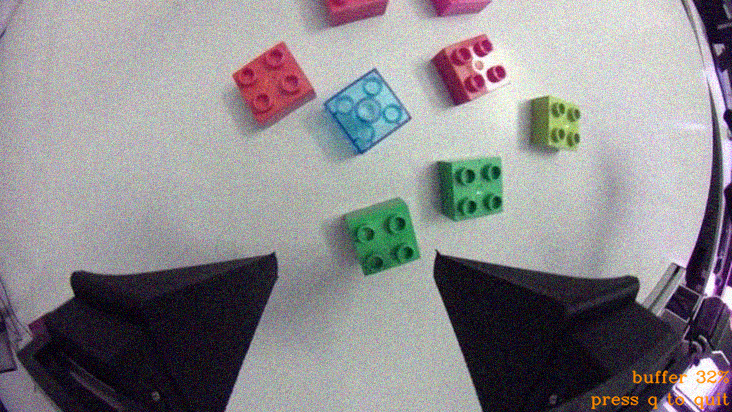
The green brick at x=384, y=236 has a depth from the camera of 13.9 cm.
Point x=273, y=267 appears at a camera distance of 10.8 cm.
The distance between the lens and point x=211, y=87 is 13.1 cm.
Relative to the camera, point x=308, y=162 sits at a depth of 14.6 cm.
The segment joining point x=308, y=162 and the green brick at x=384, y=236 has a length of 5.7 cm.
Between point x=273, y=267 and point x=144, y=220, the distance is 11.9 cm.
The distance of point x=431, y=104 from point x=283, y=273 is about 13.3 cm.
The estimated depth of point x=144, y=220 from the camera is 14.3 cm.
